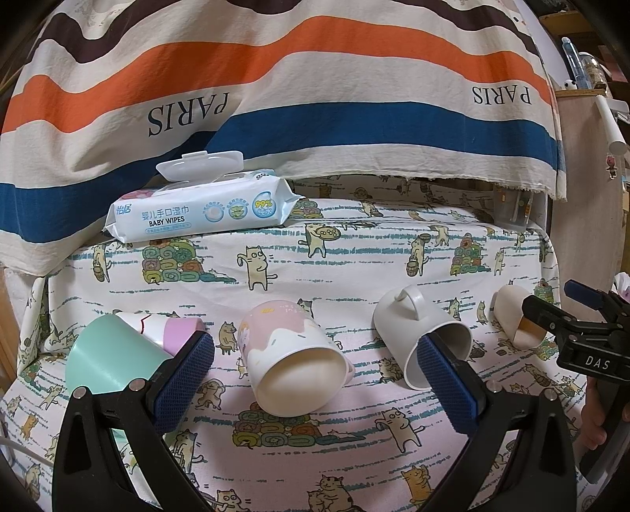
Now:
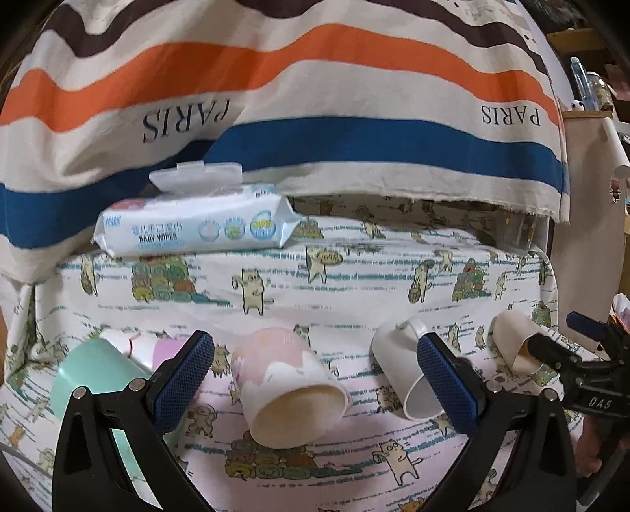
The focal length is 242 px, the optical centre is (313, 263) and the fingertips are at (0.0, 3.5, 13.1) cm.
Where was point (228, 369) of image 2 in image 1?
[236, 345]
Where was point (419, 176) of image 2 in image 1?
[412, 156]
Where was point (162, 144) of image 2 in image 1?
[166, 137]
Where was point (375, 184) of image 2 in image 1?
[370, 164]
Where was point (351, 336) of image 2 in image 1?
[353, 310]
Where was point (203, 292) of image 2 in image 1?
[210, 270]
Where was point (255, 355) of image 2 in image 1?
[258, 325]
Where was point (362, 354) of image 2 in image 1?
[364, 327]
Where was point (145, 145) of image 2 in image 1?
[151, 139]
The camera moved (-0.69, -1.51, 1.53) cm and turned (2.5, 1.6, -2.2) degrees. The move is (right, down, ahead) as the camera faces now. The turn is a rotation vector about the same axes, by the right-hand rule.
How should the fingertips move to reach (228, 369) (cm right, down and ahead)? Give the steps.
In image 1: (236, 345)
Lens distortion: too large to triangulate
Depth by eye ≈ 25.5 cm
Right of the camera ≈ -10.0 cm
Down from the camera ≈ 12.6 cm
From the fingertips = (right, down, depth) - fingertips = (-10.0, 12.6, 25.5) - (0.0, 3.5, 13.1) = (-10.0, 9.1, 12.4) cm
Between the fingers? no
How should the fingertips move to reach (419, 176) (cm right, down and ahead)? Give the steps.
In image 1: (412, 156)
Lens distortion: too large to triangulate
Depth by eye ≈ 28.4 cm
Right of the camera ≈ 14.1 cm
Down from the camera ≈ -11.4 cm
From the fingertips = (right, down, depth) - fingertips = (14.1, -11.4, 28.4) - (0.0, 3.5, 13.1) = (14.1, -14.9, 15.3) cm
Between the fingers? no
